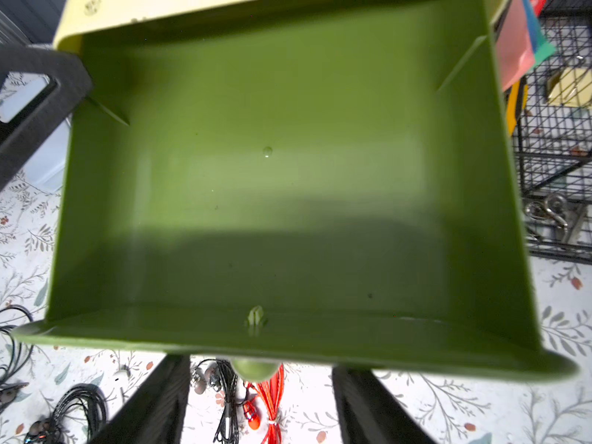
**Is advancing the gripper 10 cm enough to take its fingertips past the deep green plastic drawer near (266, 193)?**
Yes.

**Which 3D move takes the small round green knob near (253, 370) to the deep green plastic drawer near (266, 193), stated as camera left/right, up/down and forward/back distances? Use cm.**
0.6 cm to the right, then 7.1 cm up, then 3.8 cm forward.

